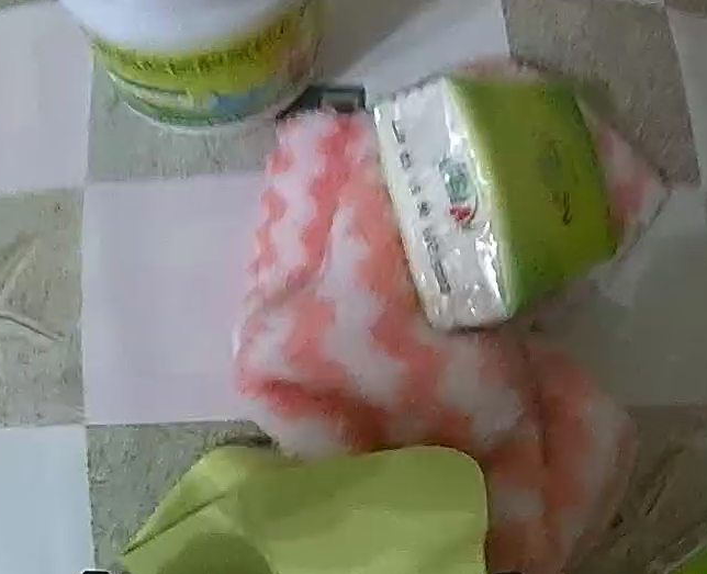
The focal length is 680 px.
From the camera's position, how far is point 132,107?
0.172 meters

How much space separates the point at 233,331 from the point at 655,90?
153 mm

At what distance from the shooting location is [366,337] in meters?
0.129

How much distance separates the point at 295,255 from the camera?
177 mm

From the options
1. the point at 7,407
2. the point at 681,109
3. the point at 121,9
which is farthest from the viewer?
the point at 681,109

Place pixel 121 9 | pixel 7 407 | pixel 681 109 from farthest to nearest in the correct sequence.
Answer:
1. pixel 681 109
2. pixel 7 407
3. pixel 121 9

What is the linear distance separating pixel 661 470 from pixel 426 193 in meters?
0.114

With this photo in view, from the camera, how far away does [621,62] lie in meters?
0.198

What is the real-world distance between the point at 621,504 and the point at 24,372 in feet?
0.564

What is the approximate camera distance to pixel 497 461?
128 mm

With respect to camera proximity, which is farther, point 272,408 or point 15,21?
point 15,21

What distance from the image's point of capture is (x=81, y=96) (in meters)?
0.182

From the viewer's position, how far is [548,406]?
0.483 ft

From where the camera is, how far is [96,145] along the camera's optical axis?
18.0cm

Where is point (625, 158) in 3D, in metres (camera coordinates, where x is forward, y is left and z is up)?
(0.176, -0.076, 0.038)

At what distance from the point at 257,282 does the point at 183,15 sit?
0.249ft

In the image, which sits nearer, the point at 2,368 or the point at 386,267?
the point at 386,267

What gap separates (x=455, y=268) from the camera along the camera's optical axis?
127 mm

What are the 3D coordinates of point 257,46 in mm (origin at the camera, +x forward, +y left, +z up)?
(136, 19, 52)

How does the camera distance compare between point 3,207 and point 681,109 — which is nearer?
point 3,207

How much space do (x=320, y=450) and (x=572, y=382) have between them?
6.3cm

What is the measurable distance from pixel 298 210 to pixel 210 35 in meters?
0.060

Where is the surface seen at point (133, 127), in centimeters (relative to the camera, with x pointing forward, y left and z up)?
(18.2, 6.1, 4.7)
